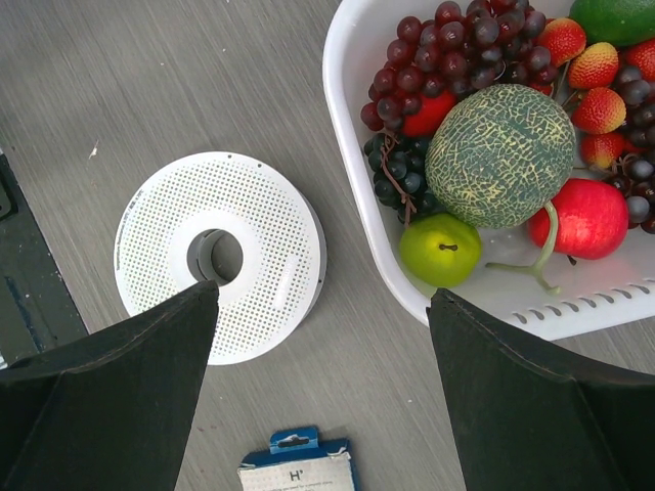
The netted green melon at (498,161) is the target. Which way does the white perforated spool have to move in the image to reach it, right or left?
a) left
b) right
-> b
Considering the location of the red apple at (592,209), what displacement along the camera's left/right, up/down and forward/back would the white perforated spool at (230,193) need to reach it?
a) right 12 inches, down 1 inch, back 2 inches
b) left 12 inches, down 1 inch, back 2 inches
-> a
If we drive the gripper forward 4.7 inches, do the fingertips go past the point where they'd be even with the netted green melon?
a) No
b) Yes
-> a
